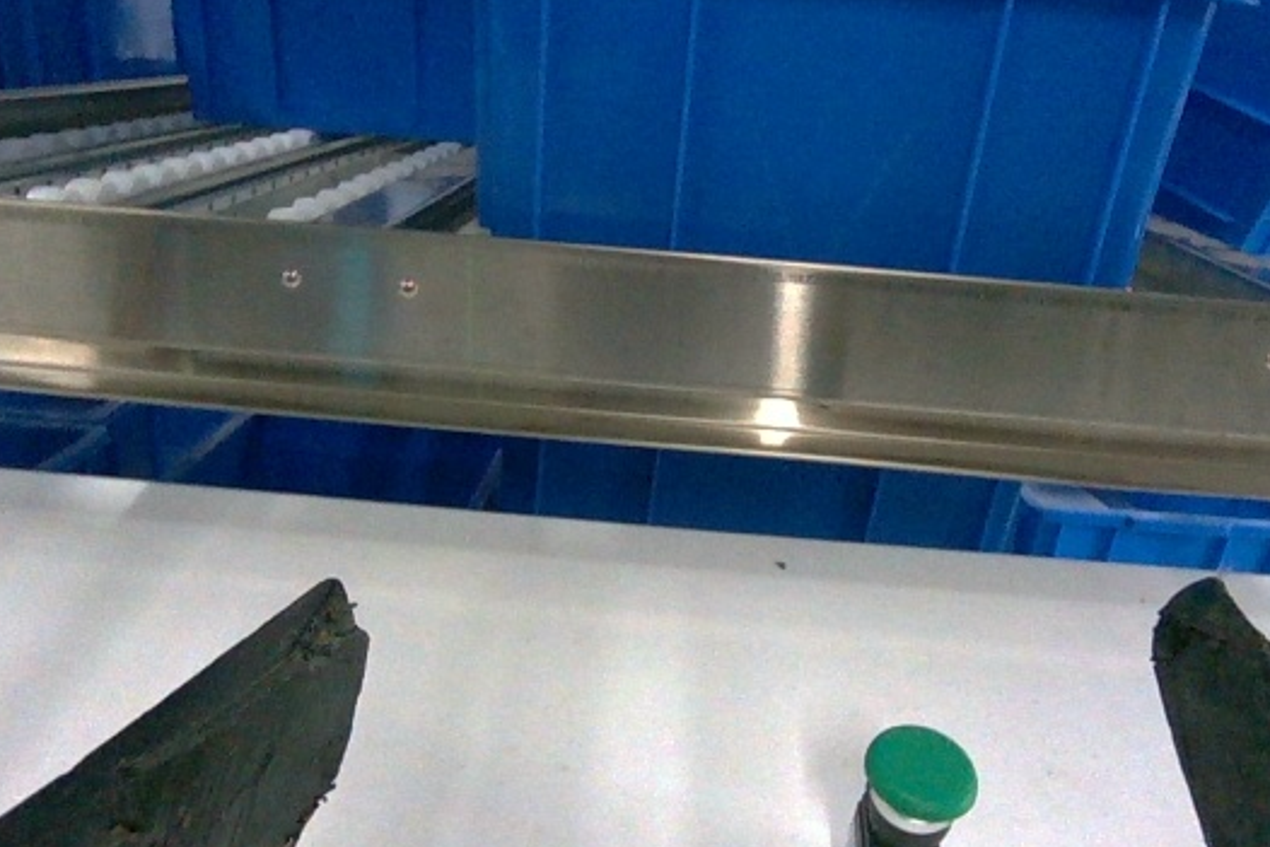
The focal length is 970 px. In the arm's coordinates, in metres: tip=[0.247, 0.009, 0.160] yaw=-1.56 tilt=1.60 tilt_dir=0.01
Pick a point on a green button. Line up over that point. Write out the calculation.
Green button: at (911, 826)
Where the gripper would land: below the image
Gap right in the image ~ 0.075 m
Gap up in the image ~ 0.134 m
Image right, in the arm's axes = (cos(yaw), sin(yaw)) = (cos(-1.56), sin(-1.56)) = (0.011, -1.000)
Image up, in the arm's axes = (-sin(yaw), cos(yaw)) = (1.000, 0.011)
Move = gap right * image right + gap up * image up = 0.075 * (0.011, -1.000) + 0.134 * (1.000, 0.011) = (0.135, -0.074) m
Target = tip + move = (0.247, 0.009) + (0.135, -0.074) = (0.382, -0.065) m
Distance to move = sqrt(0.135**2 + (-0.074)**2) = 0.154 m
Already lined up (within 0.02 m)? 0.154 >= 0.02, so no
